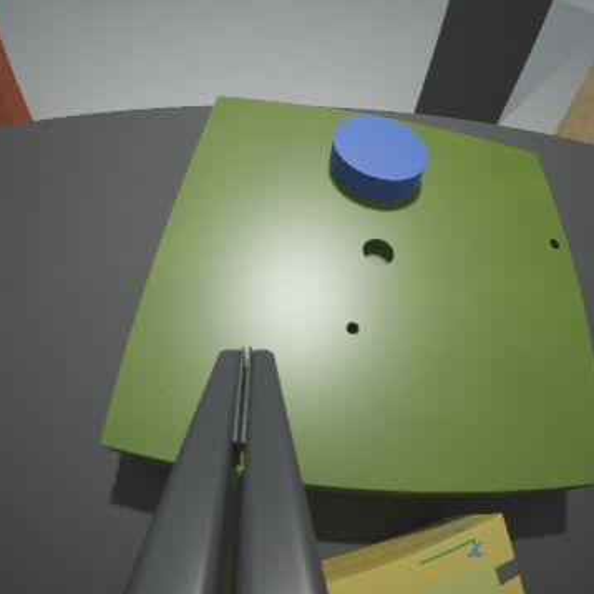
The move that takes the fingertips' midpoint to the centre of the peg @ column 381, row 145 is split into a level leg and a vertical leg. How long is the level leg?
0.141 meters.
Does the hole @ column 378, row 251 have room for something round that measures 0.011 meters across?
Yes.
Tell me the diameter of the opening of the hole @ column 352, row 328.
0.006 meters.
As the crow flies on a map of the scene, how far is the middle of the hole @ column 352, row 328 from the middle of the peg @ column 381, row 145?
0.098 meters.
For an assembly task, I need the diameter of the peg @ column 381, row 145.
0.051 meters.
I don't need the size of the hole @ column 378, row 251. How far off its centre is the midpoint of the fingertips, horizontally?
0.089 meters.
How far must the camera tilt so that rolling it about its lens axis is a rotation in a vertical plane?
61 degrees.
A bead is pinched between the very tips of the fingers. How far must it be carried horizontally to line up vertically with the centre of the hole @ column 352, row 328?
0.051 meters.
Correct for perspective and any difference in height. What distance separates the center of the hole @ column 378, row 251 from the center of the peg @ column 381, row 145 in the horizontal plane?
0.058 meters.
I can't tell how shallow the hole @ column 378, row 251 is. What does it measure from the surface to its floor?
0.008 meters.
